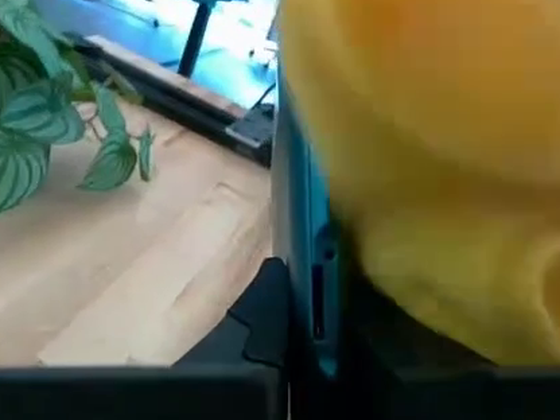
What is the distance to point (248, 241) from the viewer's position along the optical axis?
0.434m

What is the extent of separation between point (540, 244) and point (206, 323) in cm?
27.8

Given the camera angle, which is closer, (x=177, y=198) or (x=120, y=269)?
(x=120, y=269)

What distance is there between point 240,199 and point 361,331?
0.429 meters

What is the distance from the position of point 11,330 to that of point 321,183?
257 millimetres

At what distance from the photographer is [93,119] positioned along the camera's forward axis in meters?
0.390

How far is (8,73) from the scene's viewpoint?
30.7 centimetres

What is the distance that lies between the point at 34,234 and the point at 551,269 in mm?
345

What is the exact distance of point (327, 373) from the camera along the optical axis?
0.078 meters

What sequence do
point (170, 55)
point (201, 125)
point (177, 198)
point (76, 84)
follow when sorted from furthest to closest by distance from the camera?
point (170, 55)
point (201, 125)
point (177, 198)
point (76, 84)

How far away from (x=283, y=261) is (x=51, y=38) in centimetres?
33.4

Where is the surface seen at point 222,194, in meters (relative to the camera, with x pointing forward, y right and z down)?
(0.490, -0.065, -0.017)

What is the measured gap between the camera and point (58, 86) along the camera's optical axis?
327mm

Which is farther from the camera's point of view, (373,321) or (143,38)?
(143,38)

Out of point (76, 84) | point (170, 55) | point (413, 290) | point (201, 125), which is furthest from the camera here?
point (170, 55)

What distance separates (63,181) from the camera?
1.291 feet

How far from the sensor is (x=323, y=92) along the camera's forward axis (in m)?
0.081

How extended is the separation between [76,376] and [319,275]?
5.0 centimetres

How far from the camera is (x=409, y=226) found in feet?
0.280

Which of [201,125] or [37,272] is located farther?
[201,125]

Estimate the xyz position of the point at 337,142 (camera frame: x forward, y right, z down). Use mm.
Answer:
(82, 11, -13)

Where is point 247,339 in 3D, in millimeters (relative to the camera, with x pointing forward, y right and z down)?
(66, -5, 20)

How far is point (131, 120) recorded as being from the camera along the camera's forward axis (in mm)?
552
